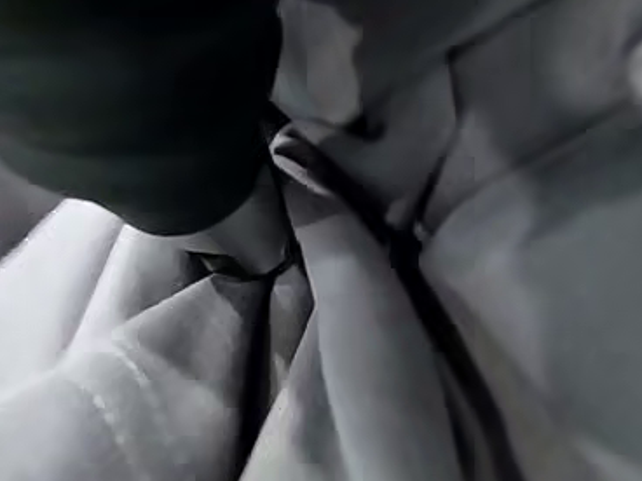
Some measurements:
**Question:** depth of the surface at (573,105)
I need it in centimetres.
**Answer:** 8

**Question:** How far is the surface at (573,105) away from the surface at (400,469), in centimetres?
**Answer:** 6

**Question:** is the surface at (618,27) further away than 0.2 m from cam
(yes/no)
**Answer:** no

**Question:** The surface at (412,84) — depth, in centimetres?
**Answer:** 9

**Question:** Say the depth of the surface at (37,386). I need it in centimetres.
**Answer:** 7

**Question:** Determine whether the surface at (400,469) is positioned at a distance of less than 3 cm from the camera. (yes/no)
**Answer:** no

